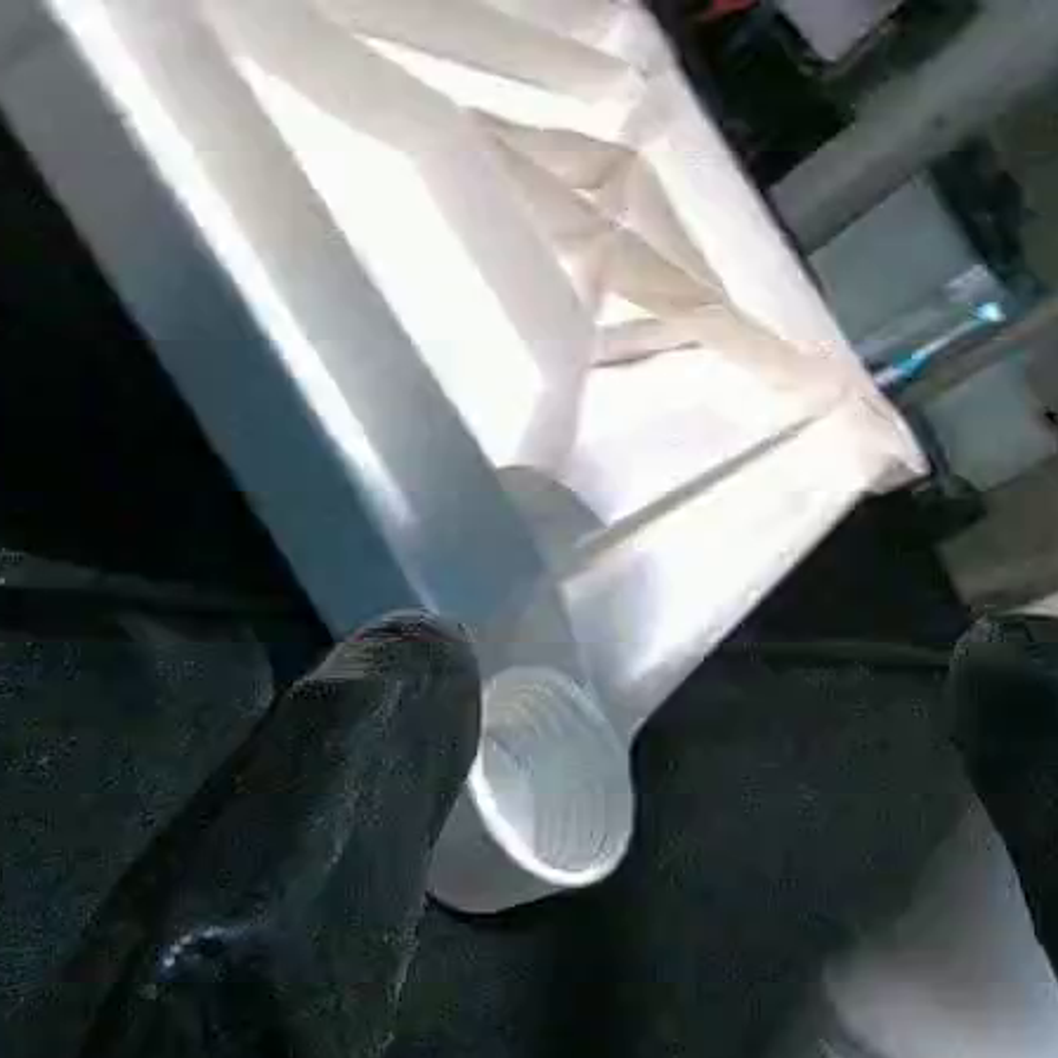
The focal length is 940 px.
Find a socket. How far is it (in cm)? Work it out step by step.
Pixel: (544, 815)
Endpoints: (513, 905), (581, 689)
Apparent size = sqrt((581 - 513)**2 + (905 - 689)**2) = 226 px
True size ~ 5.8 cm
Distance = focal length * true size / apparent size = 940 * 5.8 / 226 = 24.1 cm
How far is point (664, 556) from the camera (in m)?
0.339
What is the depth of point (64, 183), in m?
0.234
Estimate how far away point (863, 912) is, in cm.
37.7
